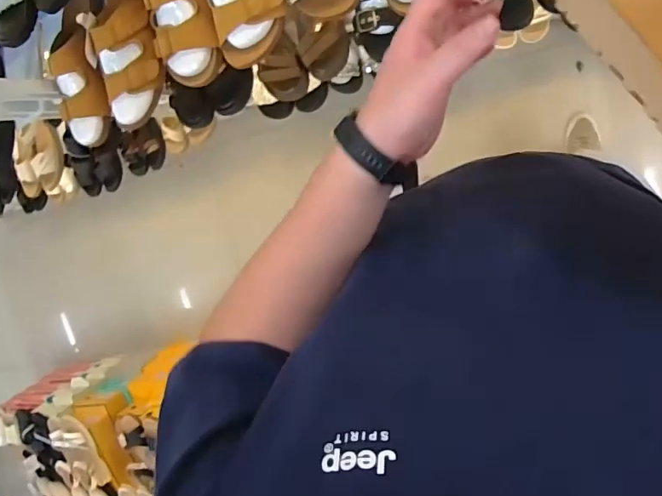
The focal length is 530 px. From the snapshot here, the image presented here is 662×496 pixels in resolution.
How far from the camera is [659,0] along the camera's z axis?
20.8 cm

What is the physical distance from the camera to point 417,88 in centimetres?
32.4

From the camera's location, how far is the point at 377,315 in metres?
0.316

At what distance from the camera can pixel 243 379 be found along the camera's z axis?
1.181 ft

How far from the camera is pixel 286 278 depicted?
0.384m

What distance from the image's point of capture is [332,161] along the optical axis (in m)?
0.378

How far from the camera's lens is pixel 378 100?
0.352 metres

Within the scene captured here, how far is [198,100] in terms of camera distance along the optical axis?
1064 mm
